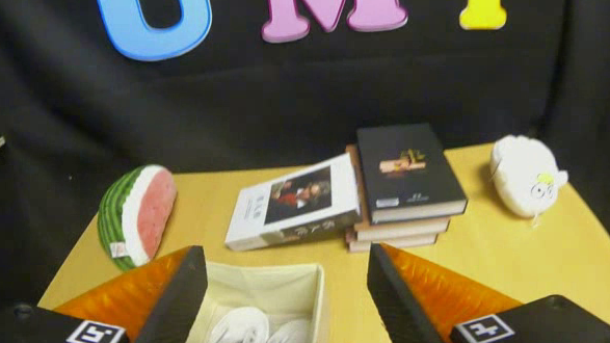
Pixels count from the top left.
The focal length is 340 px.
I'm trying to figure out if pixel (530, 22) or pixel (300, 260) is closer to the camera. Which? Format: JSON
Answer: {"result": "pixel (300, 260)"}
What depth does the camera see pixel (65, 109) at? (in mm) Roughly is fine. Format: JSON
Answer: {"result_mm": 815}
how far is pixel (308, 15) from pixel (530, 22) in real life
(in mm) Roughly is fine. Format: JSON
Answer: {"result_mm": 670}
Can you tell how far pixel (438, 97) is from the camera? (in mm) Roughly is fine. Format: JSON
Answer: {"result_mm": 890}
